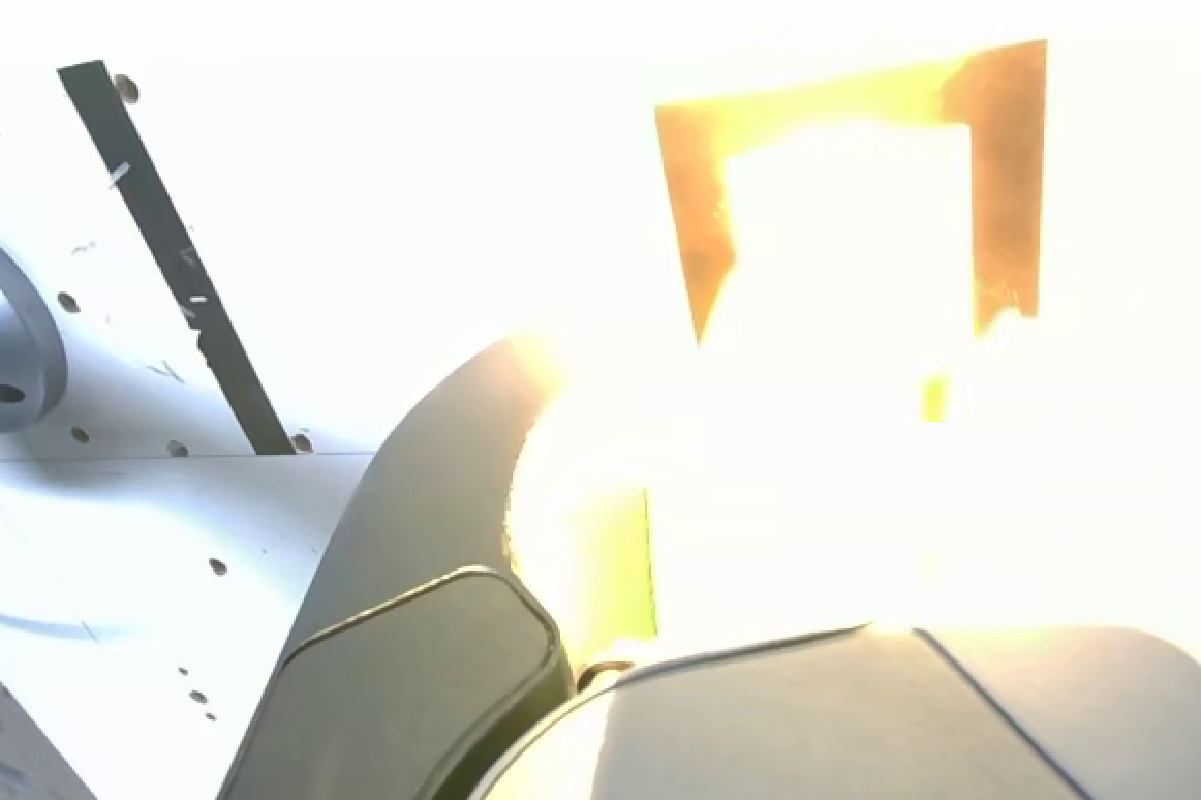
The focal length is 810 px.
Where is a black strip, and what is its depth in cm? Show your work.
Location: (178, 261)
Opposite edges: (79, 65), (273, 453)
Apparent span = √((273 - 79)² + (453 - 65)²) = 434 px
Physical span ≈ 14.8 cm
Distance from the camera = focal length × physical span / apparent span = 810 × 14.8 / 434 = 27.6 cm
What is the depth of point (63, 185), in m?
0.279
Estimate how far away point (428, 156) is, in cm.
23.9
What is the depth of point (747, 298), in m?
0.237
